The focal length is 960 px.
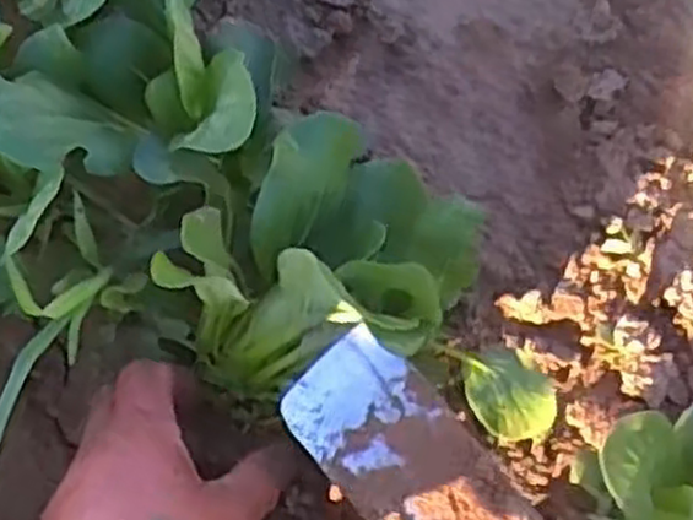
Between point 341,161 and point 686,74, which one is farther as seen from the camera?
point 686,74

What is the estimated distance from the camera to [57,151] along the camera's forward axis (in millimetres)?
379

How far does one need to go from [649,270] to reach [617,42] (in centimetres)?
12.1

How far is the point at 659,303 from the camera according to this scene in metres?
0.458

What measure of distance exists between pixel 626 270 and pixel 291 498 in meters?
0.193

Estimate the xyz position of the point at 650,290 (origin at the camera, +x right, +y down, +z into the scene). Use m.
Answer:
(0.144, 0.014, 0.460)

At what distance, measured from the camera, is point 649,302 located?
46.0 cm

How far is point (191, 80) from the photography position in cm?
39.4

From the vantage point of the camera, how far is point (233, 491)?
391 mm

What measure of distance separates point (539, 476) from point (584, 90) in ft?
0.631

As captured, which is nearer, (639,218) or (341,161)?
(341,161)

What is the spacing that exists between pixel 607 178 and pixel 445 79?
9.5 cm

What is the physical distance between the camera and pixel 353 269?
1.245 feet

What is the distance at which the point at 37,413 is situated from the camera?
46.2 cm

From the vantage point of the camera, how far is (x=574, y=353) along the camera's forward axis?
46.5 centimetres

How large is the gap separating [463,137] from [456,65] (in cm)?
3.9

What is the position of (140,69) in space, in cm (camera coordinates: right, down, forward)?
(-9.1, -8.4, 42.2)

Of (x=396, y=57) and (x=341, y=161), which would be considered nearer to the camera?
(x=341, y=161)

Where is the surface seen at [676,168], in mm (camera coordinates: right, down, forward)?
(162, -45, 479)

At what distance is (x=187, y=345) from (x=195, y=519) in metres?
0.108

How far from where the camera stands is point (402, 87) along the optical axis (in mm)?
493
